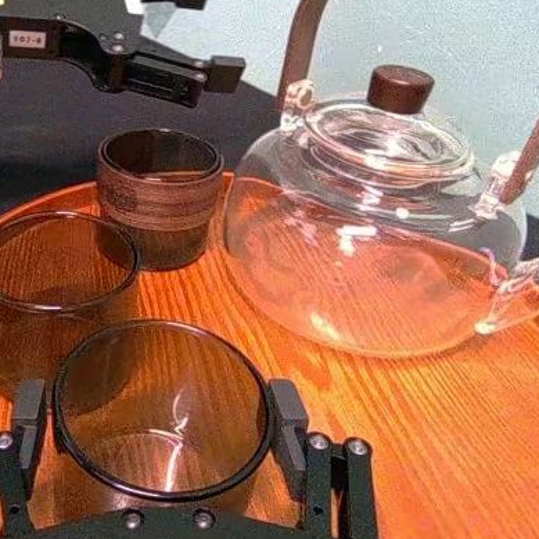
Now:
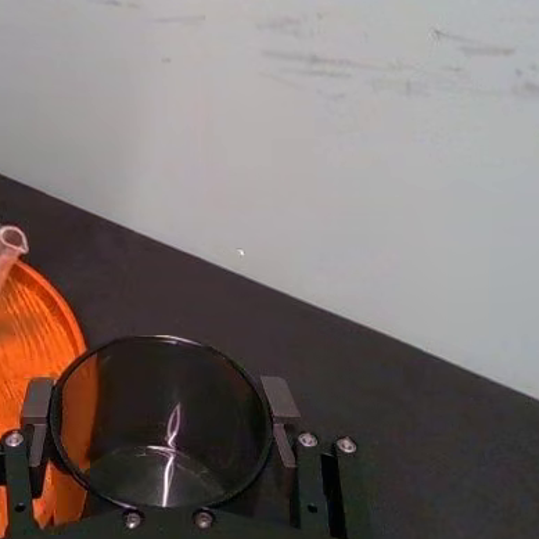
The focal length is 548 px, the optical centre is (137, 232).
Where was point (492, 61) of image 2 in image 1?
out of view
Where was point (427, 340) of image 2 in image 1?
out of view
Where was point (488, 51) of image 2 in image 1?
out of view
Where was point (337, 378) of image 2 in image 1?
out of view
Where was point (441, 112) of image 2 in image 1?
out of view
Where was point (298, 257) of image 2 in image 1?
out of view
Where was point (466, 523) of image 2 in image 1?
out of view
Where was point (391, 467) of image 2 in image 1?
out of view
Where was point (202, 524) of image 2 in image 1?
on the gripper
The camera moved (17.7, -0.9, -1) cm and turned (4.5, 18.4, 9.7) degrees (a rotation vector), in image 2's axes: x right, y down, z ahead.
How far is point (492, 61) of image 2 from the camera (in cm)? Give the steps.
Match in image 1: out of view, so can't triangulate
Depth ~ 28.3 cm
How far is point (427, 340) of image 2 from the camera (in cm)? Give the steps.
Match in image 1: out of view, so can't triangulate
Depth ~ 35.3 cm
